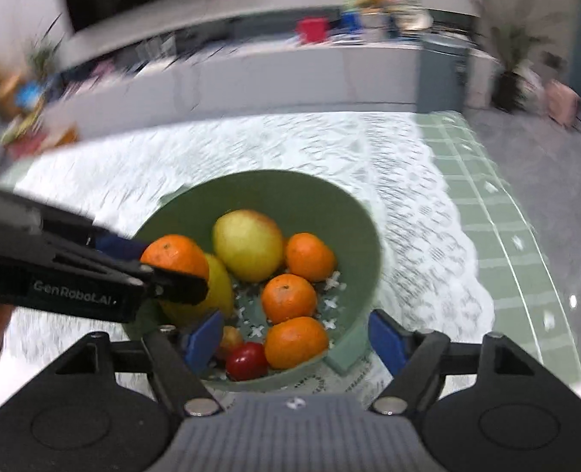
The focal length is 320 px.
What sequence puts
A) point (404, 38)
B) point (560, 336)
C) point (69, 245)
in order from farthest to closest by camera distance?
1. point (404, 38)
2. point (560, 336)
3. point (69, 245)

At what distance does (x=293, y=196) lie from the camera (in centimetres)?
29.2

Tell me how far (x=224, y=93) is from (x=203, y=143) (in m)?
1.194

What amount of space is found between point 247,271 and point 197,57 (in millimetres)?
1628

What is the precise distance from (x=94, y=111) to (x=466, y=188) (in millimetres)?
2055

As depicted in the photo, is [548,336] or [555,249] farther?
[555,249]

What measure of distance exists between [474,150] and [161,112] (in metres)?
1.676

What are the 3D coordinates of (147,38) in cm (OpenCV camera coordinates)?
(-86.9, -119.2, 153.2)

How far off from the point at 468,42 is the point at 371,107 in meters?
0.604

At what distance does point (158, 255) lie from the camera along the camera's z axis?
18.9 centimetres

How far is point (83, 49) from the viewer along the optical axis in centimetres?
154.7

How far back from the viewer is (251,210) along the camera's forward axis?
0.291 m

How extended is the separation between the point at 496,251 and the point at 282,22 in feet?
5.654

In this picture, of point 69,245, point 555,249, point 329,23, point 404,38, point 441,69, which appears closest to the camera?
point 69,245

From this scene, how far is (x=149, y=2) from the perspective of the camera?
1.300 meters

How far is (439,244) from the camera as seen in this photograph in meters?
0.313

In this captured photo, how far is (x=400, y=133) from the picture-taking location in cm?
47.6

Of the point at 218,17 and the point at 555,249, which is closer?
the point at 555,249

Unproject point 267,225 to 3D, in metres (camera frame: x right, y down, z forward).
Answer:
(-0.020, -0.009, 0.280)

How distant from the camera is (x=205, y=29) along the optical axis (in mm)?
1534

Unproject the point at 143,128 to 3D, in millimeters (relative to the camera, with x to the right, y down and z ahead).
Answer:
(-885, -644, 1716)

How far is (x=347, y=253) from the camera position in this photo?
26.6cm

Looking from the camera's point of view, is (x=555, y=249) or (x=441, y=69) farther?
(x=441, y=69)
